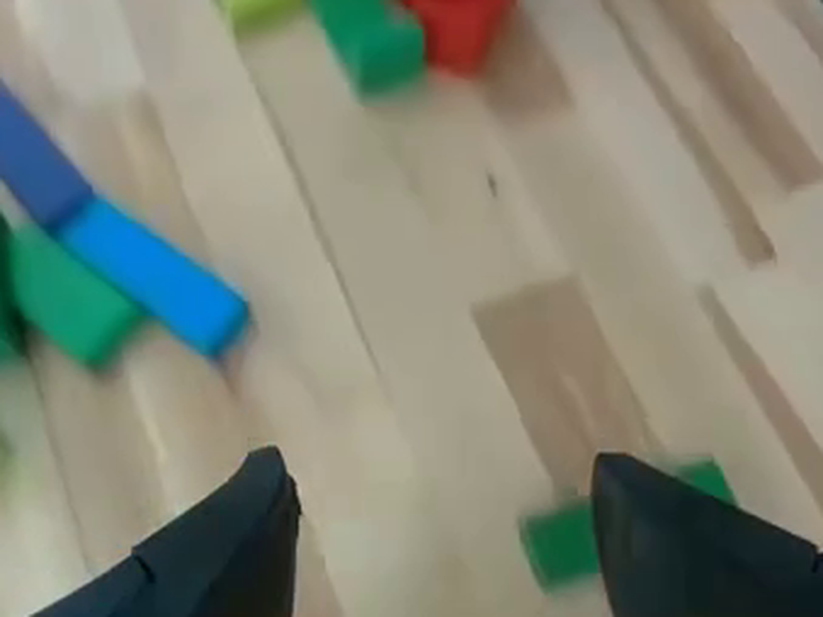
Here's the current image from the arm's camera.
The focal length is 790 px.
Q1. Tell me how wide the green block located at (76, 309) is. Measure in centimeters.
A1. Just about 2.8 centimeters.

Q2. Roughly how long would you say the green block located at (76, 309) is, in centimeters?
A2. It's 5.4 centimeters long.

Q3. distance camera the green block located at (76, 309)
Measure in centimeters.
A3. That's 28.8 centimeters.

